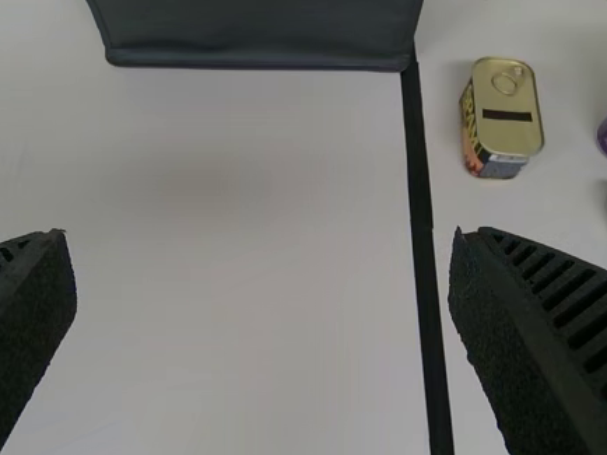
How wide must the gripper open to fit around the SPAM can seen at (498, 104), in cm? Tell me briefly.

The SPAM can seen at (498, 104) has a width of 6.3 cm.

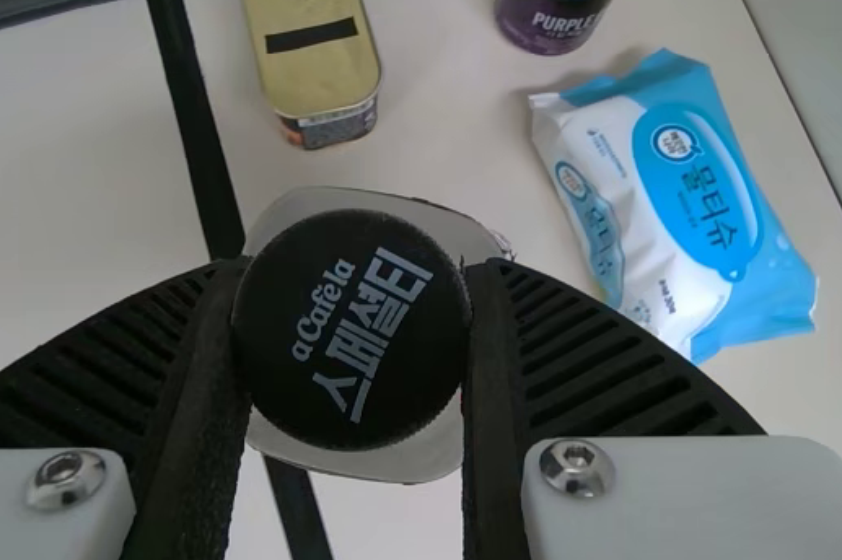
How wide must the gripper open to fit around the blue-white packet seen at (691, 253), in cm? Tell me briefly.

The blue-white packet seen at (691, 253) has a width of 7.9 cm.

